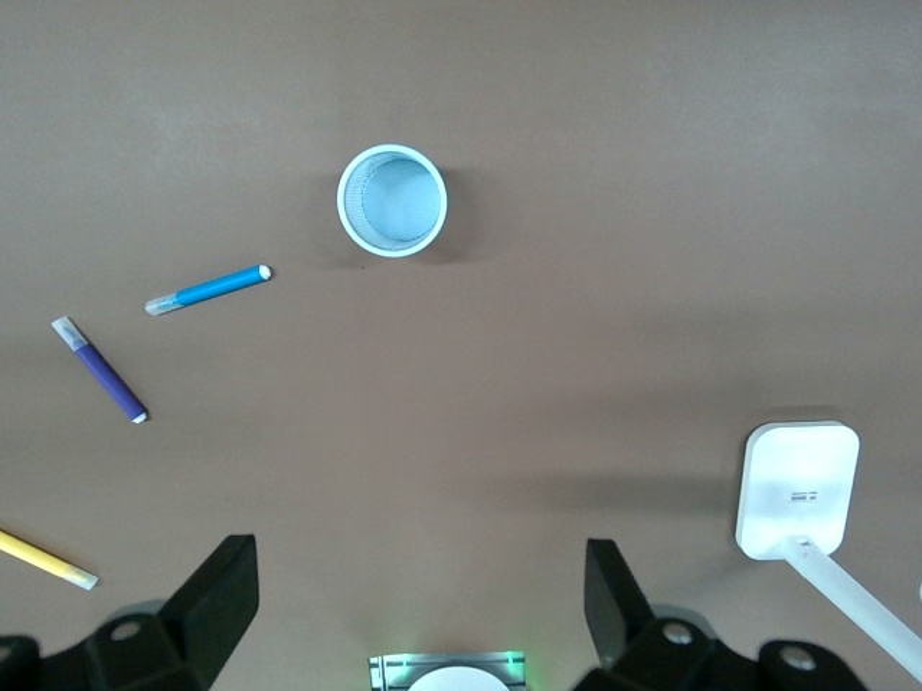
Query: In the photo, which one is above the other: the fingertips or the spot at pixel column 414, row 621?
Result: The fingertips
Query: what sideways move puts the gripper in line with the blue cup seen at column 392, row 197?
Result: Left: 0.056 m
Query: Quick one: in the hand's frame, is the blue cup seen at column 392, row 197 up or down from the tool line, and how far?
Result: Up: 0.161 m
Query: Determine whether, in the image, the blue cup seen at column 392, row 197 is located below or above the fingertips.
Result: Above
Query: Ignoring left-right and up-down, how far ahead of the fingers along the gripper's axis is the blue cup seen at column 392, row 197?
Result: 0.405 m
